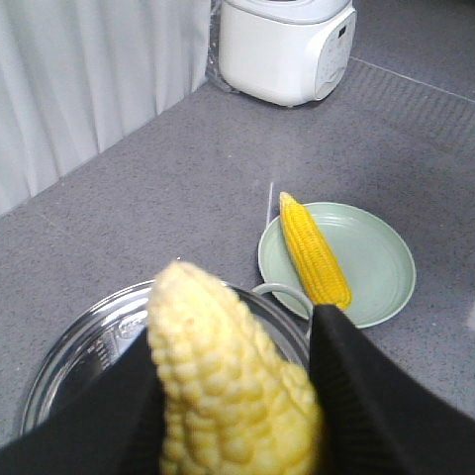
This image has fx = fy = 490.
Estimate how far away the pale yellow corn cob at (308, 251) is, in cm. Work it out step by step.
Actual span ≈ 4.7 cm
Endpoints: (292, 260), (327, 243)
Span in the image = √((327 - 292)² + (260 - 243)²) = 39 px
Depth = focal length × actual span / span in the image = 490 × 4.7 / 39 = 59.1 cm
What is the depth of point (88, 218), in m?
0.679
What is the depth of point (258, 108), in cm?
87.8
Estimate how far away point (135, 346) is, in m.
0.097
